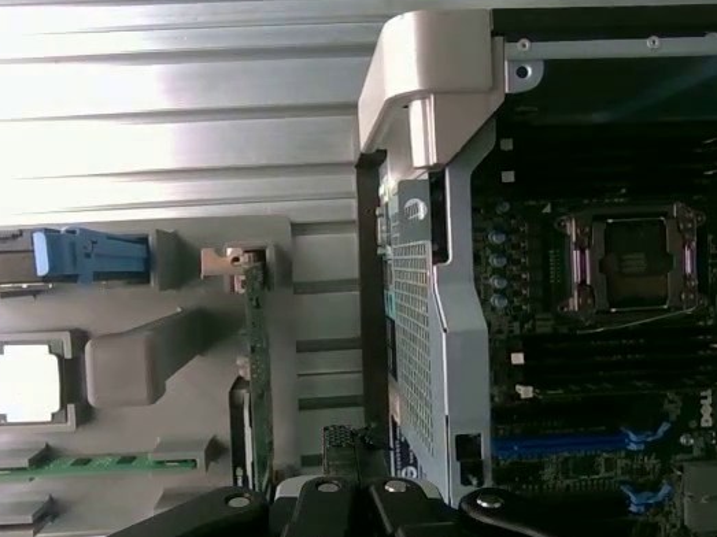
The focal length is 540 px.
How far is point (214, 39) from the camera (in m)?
0.36
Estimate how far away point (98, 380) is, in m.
0.22
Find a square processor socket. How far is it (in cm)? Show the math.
Pixel: (632, 252)
Edge pixels: (570, 264), (695, 260)
Size in the image = sqrt((695 - 570)^2 + (264 - 260)^2) = 125 px
Actual size ≈ 8.4 cm
Depth = focal length * actual size / size in the image = 540 * 8.4 / 125 = 36.3 cm
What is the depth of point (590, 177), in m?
0.35
